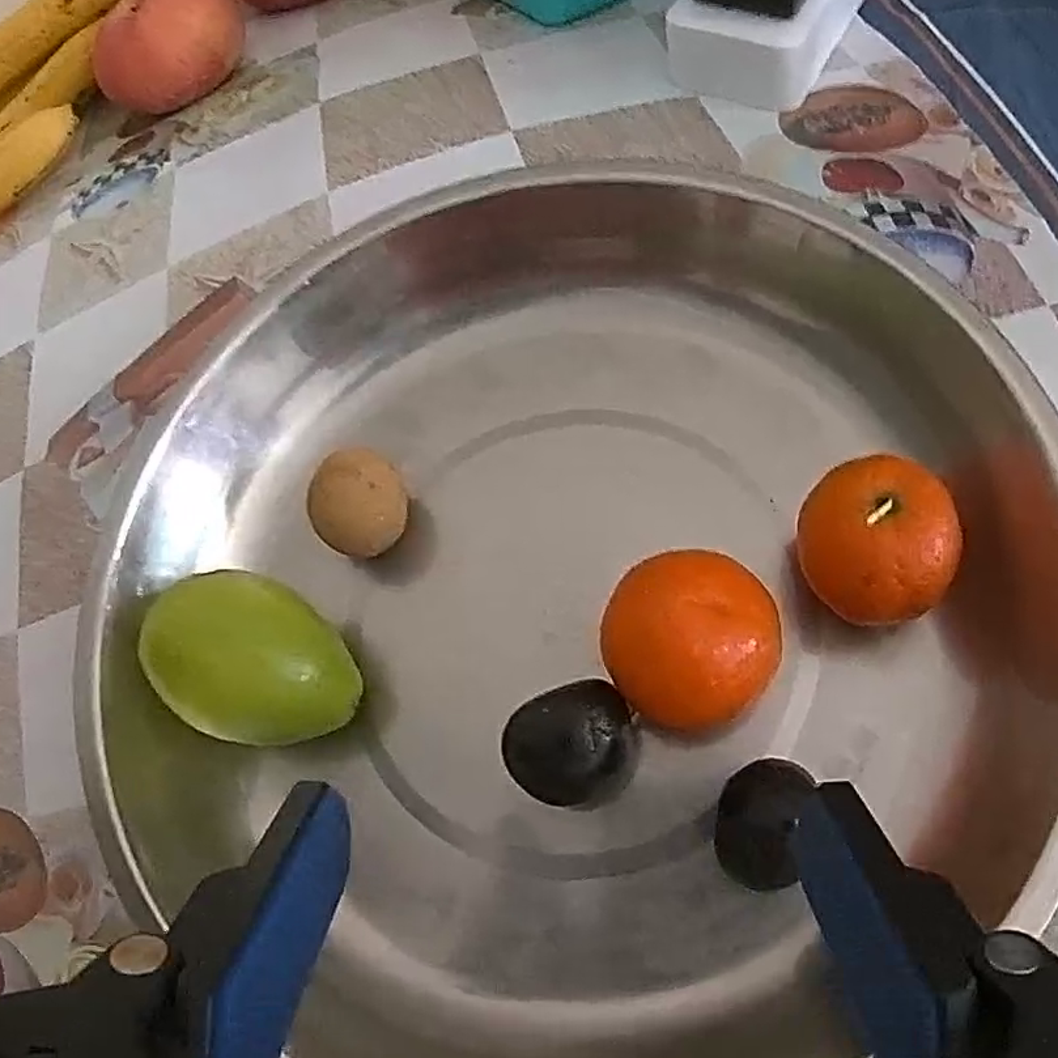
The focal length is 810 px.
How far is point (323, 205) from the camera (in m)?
0.247
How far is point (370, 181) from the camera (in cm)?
24.7
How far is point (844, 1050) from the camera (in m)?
0.126
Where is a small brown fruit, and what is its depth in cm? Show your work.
Location: (357, 494)
Edges: (341, 553), (375, 453)
Apparent size = sqrt((375 - 341)^2 + (553 - 453)^2) = 106 px
Actual size ≈ 2.5 cm
Distance from the camera = focal length * actual size / apparent size = 810 * 2.5 / 106 = 19.1 cm
